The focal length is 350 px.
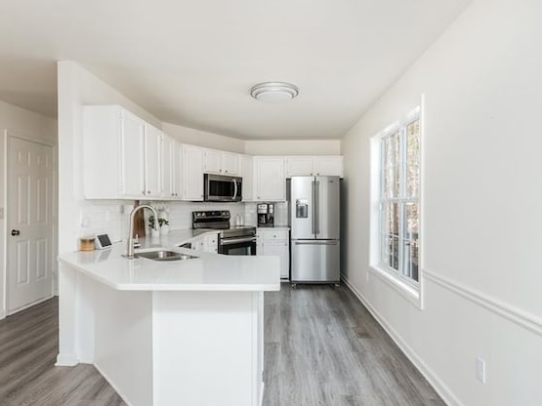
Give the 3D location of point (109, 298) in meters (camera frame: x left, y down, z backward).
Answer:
(1.12, 0.66, -2.41)

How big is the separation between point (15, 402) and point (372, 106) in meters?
4.10

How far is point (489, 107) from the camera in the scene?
1.84 m

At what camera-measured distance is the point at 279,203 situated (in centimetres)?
623

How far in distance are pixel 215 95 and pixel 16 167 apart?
8.39 feet

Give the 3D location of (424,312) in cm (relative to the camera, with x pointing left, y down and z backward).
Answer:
(-113, 81, -262)

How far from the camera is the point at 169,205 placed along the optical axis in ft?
16.5

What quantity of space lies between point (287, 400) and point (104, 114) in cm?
256

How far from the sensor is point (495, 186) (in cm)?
179

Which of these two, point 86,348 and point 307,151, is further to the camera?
point 307,151

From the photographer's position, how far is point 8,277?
3932 millimetres

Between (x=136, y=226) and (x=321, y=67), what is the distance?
2.72 m

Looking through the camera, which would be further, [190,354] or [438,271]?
[438,271]

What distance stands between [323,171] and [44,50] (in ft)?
14.1

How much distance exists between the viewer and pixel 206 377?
1952mm

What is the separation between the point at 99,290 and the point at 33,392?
2.46ft

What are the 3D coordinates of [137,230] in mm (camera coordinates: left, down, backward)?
(1580, 328, -4120)

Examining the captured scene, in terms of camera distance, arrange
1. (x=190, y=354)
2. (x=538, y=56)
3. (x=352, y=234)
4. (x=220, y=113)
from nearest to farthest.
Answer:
(x=538, y=56) → (x=190, y=354) → (x=220, y=113) → (x=352, y=234)

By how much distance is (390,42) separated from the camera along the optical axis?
2.47 metres

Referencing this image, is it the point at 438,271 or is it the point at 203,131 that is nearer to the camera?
the point at 438,271

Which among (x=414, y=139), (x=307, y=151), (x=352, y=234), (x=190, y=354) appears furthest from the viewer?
(x=307, y=151)

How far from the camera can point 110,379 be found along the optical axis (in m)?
2.45

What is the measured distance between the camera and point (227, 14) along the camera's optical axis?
6.81 ft
